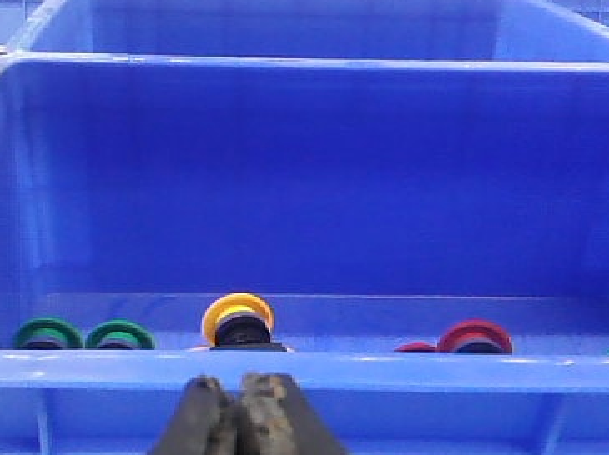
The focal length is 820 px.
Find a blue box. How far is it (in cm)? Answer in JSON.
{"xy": [97, 15], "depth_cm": 78.3}
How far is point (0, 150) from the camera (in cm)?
44.6
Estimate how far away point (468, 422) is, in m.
0.217
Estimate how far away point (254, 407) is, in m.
0.106
